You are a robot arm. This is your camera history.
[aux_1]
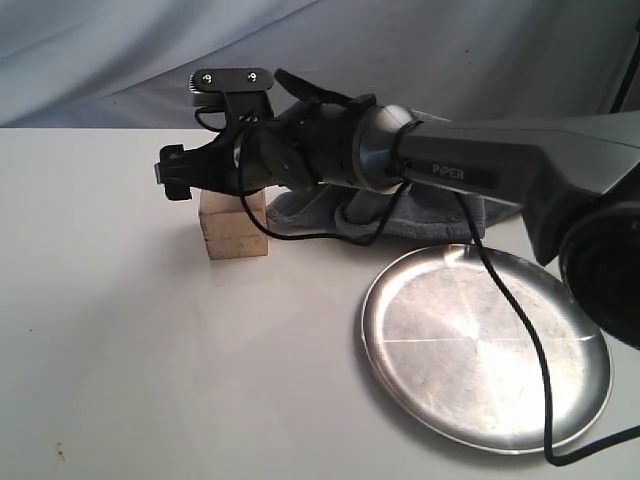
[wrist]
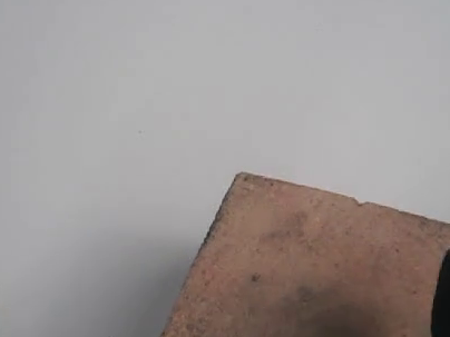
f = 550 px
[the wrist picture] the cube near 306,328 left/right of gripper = right
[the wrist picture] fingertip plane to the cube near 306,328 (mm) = 16
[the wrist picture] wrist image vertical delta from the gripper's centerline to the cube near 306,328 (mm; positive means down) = 16
